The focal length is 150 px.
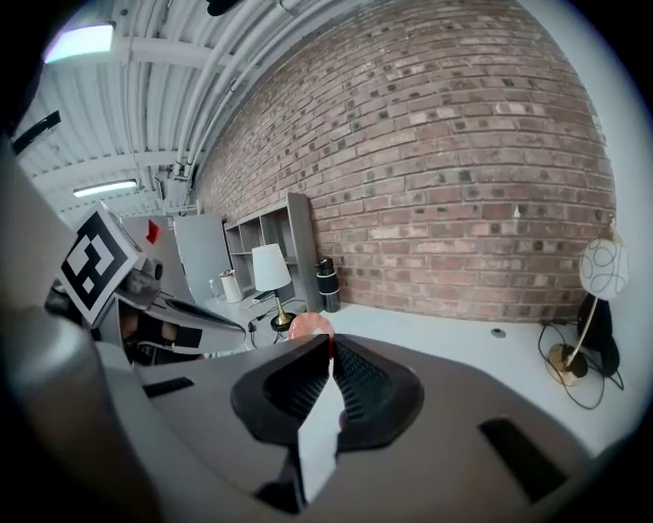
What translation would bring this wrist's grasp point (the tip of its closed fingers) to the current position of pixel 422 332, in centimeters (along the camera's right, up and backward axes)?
(32.9, -20.2, -35.8)

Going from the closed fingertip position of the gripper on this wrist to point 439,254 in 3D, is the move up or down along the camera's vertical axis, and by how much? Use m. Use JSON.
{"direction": "up", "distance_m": 0.069}

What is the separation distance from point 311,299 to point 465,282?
2.201ft

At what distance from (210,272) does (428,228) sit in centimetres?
180.2

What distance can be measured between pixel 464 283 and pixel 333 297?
20.76 inches

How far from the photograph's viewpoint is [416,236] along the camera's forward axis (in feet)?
1.670

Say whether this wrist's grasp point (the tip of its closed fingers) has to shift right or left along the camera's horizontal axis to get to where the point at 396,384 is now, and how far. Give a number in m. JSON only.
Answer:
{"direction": "right", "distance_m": 0.032}

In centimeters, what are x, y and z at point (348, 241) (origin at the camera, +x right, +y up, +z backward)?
(8.0, 8.0, -68.4)

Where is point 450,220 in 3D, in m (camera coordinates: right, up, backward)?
(0.396, 0.130, -0.428)

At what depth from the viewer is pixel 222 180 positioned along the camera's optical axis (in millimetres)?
1382

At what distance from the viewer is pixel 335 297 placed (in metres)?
0.689

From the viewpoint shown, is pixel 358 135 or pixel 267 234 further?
pixel 267 234

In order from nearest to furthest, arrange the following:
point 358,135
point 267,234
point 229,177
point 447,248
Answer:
point 447,248 < point 358,135 < point 267,234 < point 229,177

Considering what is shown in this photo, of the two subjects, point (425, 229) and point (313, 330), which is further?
point (425, 229)

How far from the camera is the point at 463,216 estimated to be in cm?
39.8

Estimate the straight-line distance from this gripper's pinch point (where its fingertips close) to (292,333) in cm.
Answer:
2.8

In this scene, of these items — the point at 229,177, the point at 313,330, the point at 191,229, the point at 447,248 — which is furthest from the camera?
the point at 229,177

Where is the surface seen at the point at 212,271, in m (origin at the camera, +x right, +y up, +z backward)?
(-1.210, -0.121, -1.363)

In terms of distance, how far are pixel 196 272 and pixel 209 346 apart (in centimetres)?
165.3

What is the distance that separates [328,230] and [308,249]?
13.5 cm

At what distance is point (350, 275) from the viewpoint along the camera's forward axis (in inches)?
28.50

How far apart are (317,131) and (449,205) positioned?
662 mm

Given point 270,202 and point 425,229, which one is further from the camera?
point 270,202

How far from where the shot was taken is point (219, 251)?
1.413m

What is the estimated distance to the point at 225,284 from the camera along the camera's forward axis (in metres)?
0.962

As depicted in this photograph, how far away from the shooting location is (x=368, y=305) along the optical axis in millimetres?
703

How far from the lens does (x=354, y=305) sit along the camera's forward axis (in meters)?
0.735
